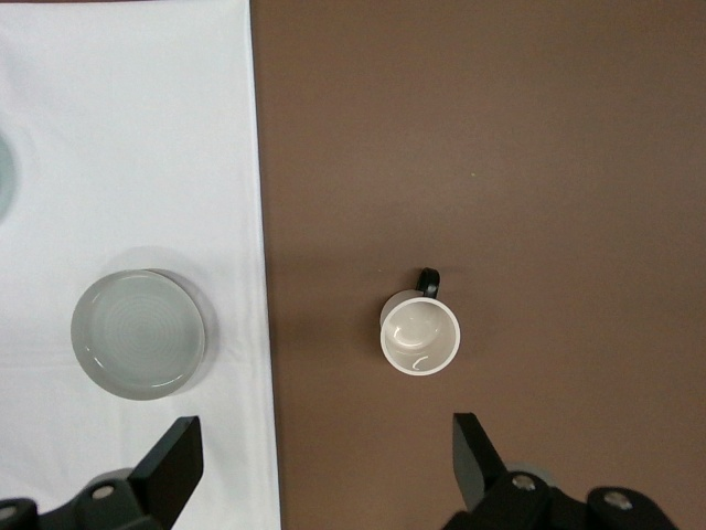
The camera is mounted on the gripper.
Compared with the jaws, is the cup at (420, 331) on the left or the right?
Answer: right
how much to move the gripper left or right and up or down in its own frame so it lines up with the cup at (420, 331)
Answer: right 10 centimeters, down 8 centimeters
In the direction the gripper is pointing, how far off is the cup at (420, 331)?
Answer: 42 centimeters
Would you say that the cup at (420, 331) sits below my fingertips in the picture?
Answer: no
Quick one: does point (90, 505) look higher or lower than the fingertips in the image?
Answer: lower
